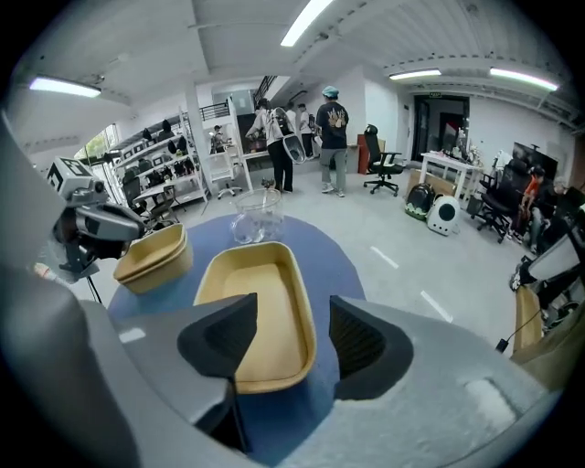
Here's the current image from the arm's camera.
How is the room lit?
Brightly, by ceiling strip lights
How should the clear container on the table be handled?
Grip it gently and keep it upright
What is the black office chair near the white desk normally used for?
It is used for sitting on, usually while working at a desk.
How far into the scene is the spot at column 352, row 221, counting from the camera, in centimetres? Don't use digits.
One hundred forty-five centimetres.
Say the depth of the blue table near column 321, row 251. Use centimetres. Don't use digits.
Twenty-four centimetres.
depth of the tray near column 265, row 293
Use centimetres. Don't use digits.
Seventeen centimetres.
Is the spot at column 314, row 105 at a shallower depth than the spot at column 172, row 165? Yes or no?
No.
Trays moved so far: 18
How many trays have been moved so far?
18 trays
